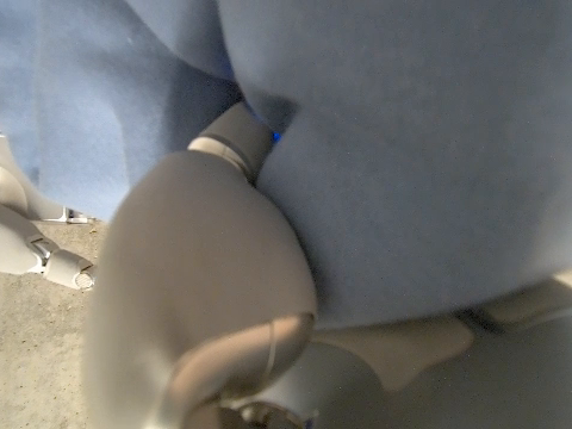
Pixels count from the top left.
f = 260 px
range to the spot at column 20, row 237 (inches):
8.9
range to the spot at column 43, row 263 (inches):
9.1
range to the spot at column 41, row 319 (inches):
19.7
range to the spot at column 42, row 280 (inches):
20.0
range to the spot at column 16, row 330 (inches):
19.0
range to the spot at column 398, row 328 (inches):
2.4
